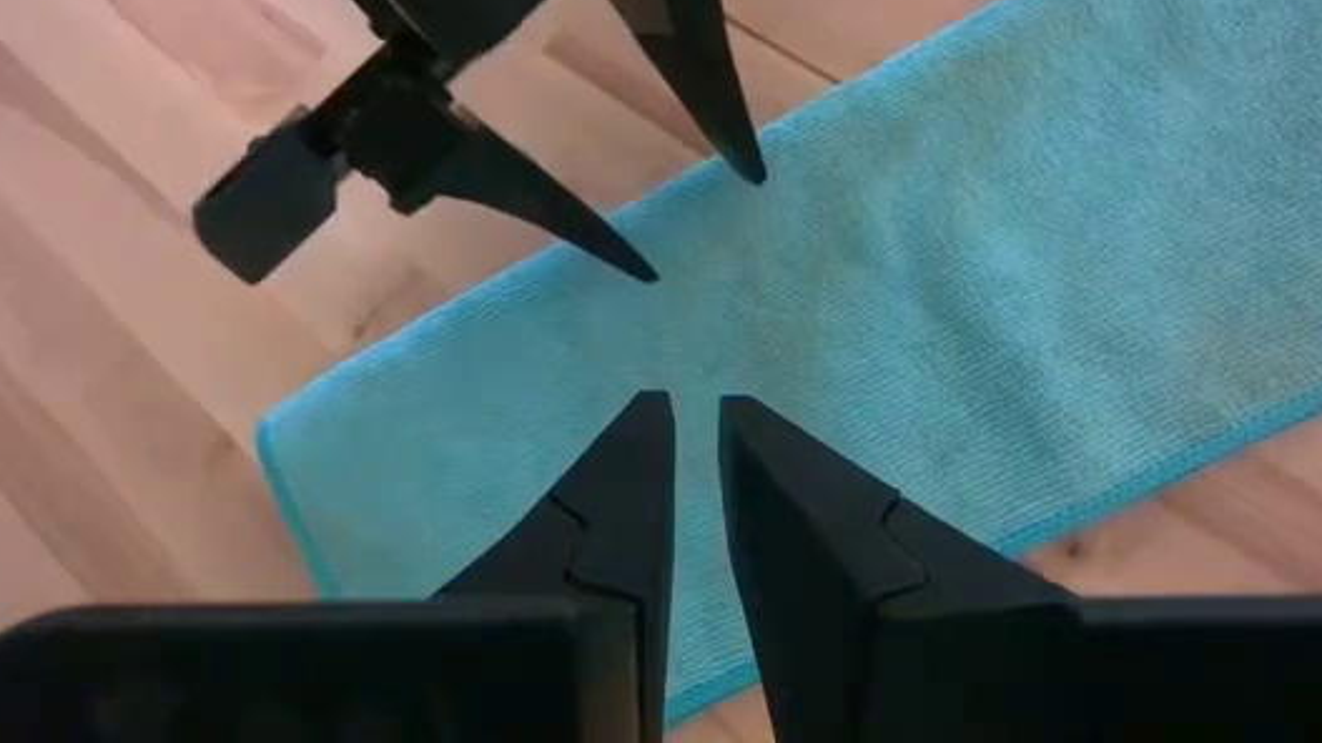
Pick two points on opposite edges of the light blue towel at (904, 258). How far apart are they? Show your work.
Real size ≈ 14.6 cm
Edges: (823, 99), (1049, 538)
Size in the image = √((1049 - 823)² + (538 - 99)²) = 494 px
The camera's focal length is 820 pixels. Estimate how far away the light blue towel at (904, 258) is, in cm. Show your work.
Depth = focal length × real size / size in the image = 820 × 14.6 / 494 = 24.2 cm
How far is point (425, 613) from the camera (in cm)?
3.5
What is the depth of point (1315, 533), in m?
0.21
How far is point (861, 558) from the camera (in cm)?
6.5
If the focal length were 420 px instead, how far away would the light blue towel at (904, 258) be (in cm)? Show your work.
Depth = focal length × real size / size in the image = 420 × 14.6 / 494 = 12.4 cm
